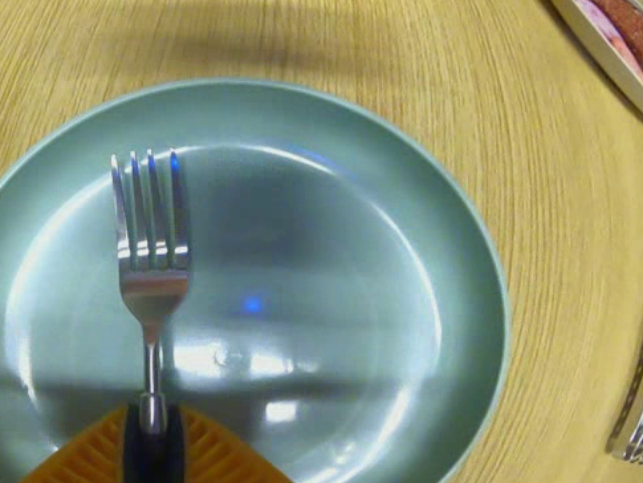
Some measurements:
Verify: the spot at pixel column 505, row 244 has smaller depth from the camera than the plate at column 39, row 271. nope
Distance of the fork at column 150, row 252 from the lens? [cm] approximately 15.0 cm
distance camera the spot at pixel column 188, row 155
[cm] approximately 16.3 cm
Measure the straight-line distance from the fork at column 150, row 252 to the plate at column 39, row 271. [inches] approximately 1.9 in
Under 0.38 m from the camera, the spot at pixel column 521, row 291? yep
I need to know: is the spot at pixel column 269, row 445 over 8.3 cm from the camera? yep
